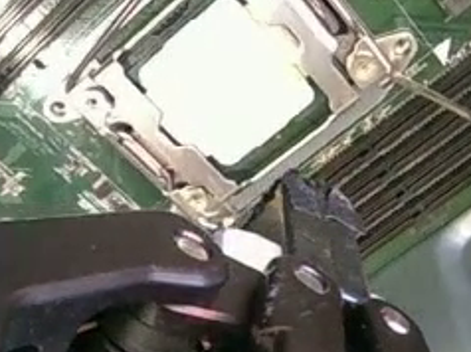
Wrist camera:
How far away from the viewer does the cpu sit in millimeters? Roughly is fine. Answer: About 237 mm
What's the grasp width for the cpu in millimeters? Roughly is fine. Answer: About 46 mm
